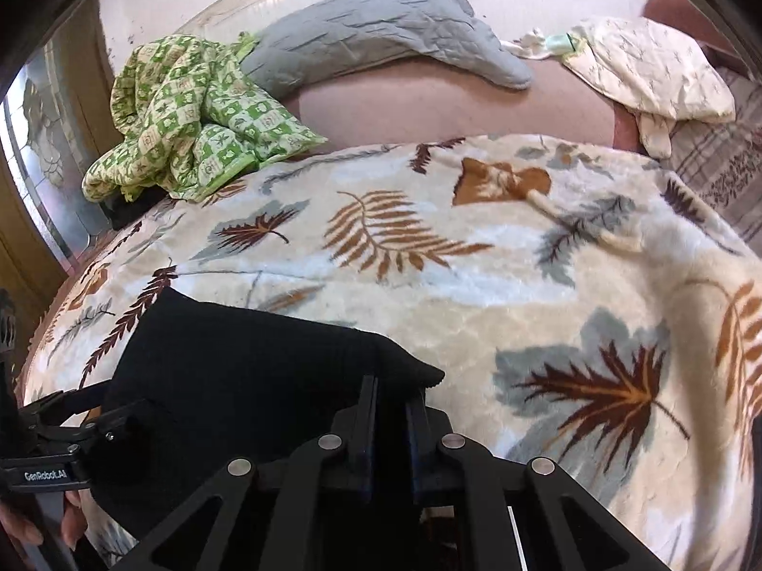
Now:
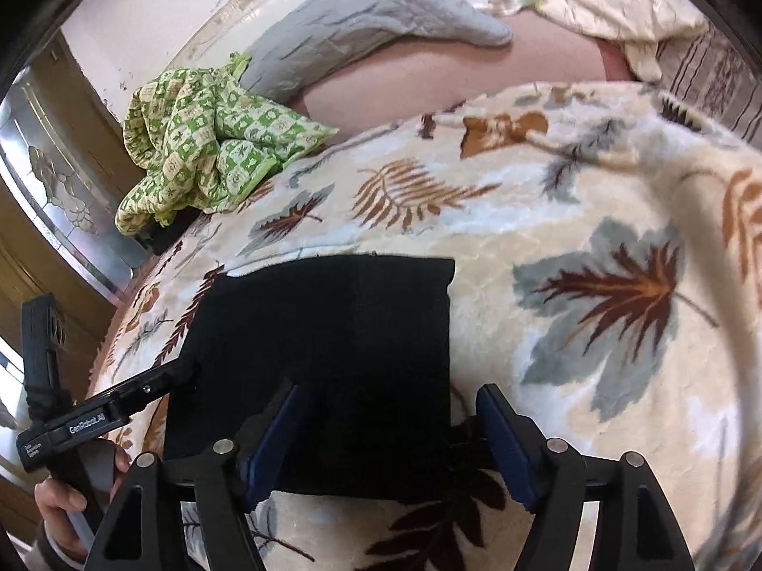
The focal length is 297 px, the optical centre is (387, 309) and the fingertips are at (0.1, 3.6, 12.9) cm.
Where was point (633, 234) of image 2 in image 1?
[624, 331]
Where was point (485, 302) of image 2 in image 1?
[460, 390]
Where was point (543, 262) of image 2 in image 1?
[529, 351]
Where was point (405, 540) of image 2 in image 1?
out of view
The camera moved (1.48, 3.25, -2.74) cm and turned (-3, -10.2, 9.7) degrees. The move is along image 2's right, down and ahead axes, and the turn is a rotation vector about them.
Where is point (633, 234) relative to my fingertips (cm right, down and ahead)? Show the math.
Same point in image 1: (624, 331)
Lens distortion: noticeable, but triangulation still works here
Without the rotation = (624, 331) rotated by (3, 10.2, -9.7) degrees = (725, 265)
Shift in x = 725 - 633 = 92 px
Pixels from centre = 725 - 387 = 338 px
Depth = (focal length * move right - pixels from centre * move ahead) / shift = (297 * 1.48 - 338 * (-2.74)) / 92 = (439.56 - (-926.12)) / 92 = 1365.68 / 92 = 14.8 cm
Right of the camera: about 17.0 cm
Down from the camera: about -5.3 cm
Offset = (right, down, depth) - fingertips = (17.0, -5.3, 14.8) - (0.1, 3.6, 12.9) = (16.9, -8.9, 1.9) cm
Would the fingertips close on that exact spot? no
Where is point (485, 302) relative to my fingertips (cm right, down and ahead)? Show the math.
Same point in image 1: (460, 390)
Lens distortion: small
Without the rotation = (460, 390) rotated by (3, 10.2, -9.7) degrees = (530, 360)
Shift in y = 360 - 302 = 58 px
Pixels from centre = 360 - 309 = 51 px
Depth = (focal length * move down - pixels from centre * move ahead) / shift = (297 * 3.25 - 51 * (-2.74)) / 58 = (965.25 - (-139.74)) / 58 = 1104.99 / 58 = 19.1 cm
Right of the camera: about 6.5 cm
Down from the camera: about -0.5 cm
Offset = (right, down, depth) - fingertips = (6.5, -0.5, 19.1) - (0.1, 3.6, 12.9) = (6.4, -4.1, 6.2) cm
Would the fingertips close on that exact spot? no
